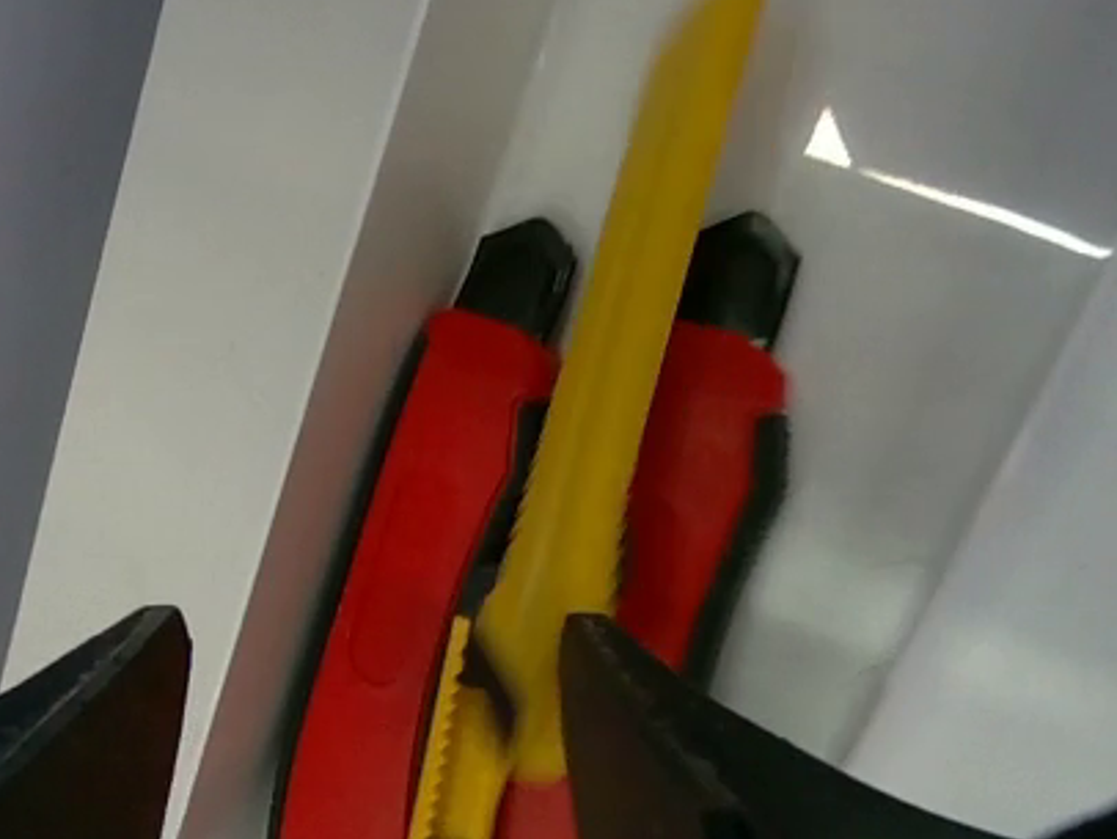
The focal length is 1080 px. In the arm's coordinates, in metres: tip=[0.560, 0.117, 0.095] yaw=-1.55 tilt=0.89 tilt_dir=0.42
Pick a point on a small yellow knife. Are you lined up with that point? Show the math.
Small yellow knife: at (493, 722)
Going straight down, the gripper lands at: (484, 591)
Error right in the image ~ 0.002 m
Error up in the image ~ -0.023 m
Image right, in the arm's axes = (cos(yaw), sin(yaw)) = (cos(-1.55), sin(-1.55)) = (0.021, -1.000)
Image up, in the arm's axes = (-sin(yaw), cos(yaw)) = (1.000, 0.021)
Move = error right * image right + error up * image up = 0.002 * (0.021, -1.000) + (-0.023) * (1.000, 0.021) = (-0.023, -0.002) m
New position = tip + move = (0.560, 0.117) + (-0.023, -0.002) = (0.537, 0.115) m
Length of the move = sqrt((-0.023)**2 + (-0.002)**2) = 0.023 m
Lined up (within 0.02 m)? 0.023 >= 0.02, so no
